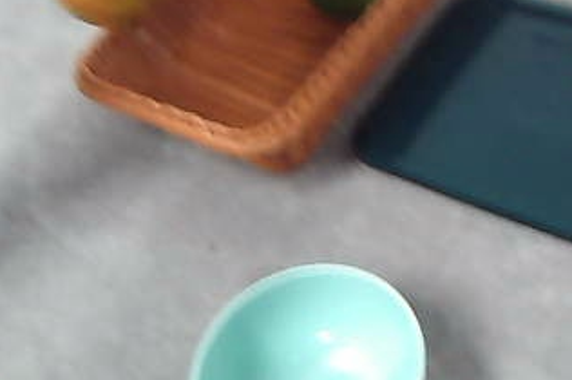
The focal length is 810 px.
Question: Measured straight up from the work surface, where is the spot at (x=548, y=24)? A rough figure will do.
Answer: 0 cm

